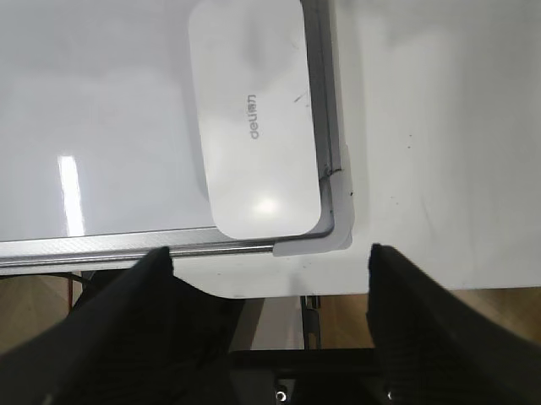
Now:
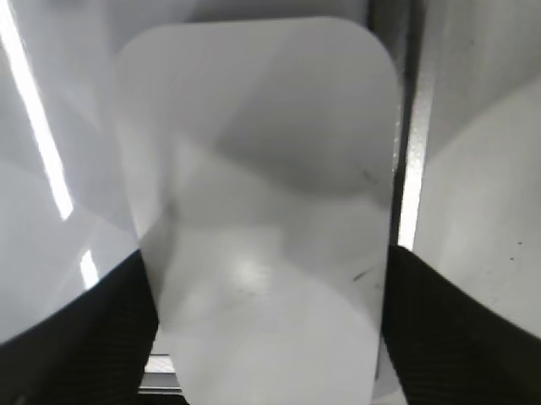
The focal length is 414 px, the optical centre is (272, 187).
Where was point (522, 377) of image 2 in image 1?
on the gripper
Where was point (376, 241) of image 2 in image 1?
[307, 83]
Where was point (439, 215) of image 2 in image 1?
[361, 119]
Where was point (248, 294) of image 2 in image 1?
[247, 118]
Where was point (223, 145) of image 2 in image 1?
[236, 40]
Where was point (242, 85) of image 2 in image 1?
[243, 14]
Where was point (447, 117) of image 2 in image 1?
[351, 58]
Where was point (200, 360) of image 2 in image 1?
[223, 164]
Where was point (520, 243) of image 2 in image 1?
[410, 135]
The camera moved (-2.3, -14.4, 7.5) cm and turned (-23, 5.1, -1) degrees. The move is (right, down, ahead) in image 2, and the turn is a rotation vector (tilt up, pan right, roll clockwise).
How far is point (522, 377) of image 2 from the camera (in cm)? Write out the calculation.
Match in image 1: it moves with the camera, so can't triangulate
Depth ≈ 6.2 cm
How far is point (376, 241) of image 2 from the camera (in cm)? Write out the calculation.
Match in image 1: (307, 83)
Lens distortion: small
With the camera's turn undone = (307, 83) rotated by (23, -5.1, 1) degrees = (277, -125)
Parallax in y = -125 - 241 = -366 px
Pixels from centre = -125 - 187 = -312 px
Depth = (focal length * move down - pixels from centre * move ahead) / parallax = (414 * (-14.4) - (-312) * 7.5) / (-366) = (-5961.6 - (-2340)) / (-366) = -3621.6 / (-366) = 9.9 cm
